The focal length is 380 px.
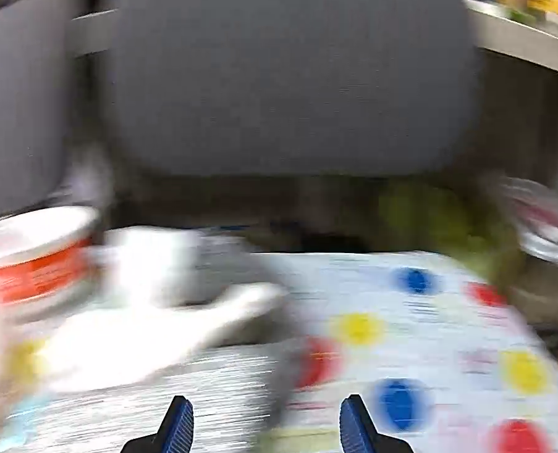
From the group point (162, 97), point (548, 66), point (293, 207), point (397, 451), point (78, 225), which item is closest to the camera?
point (397, 451)

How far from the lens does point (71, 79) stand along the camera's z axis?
0.34 m

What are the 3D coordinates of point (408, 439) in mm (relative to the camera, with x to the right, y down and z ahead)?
(83, 127, 199)

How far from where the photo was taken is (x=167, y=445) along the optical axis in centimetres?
7.8

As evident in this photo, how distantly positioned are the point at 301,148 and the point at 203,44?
14.9 cm

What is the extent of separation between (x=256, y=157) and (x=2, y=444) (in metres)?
0.35

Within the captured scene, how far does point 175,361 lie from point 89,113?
32.7 cm

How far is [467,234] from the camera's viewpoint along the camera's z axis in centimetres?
76.7

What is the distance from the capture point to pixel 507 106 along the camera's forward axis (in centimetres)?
86.1

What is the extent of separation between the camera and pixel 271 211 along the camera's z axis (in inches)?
40.07

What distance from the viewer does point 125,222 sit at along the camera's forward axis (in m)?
1.01

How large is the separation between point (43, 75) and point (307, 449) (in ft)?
1.40

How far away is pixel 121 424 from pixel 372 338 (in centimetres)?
19.7

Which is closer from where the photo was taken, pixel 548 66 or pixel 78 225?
pixel 78 225

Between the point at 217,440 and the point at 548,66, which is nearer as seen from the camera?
the point at 217,440

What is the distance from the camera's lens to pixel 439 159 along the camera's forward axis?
387 millimetres

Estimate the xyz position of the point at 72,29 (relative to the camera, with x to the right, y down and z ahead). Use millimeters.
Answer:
(-213, -228, 330)

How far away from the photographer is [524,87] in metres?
0.83

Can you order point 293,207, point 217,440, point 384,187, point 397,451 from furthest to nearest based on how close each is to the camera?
1. point 293,207
2. point 384,187
3. point 217,440
4. point 397,451

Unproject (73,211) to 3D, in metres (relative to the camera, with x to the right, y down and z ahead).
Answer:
(-0.219, -0.026, 0.371)

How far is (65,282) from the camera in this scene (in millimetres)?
312

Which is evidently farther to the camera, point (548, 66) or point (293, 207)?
point (293, 207)

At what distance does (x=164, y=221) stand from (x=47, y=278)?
73.5 cm
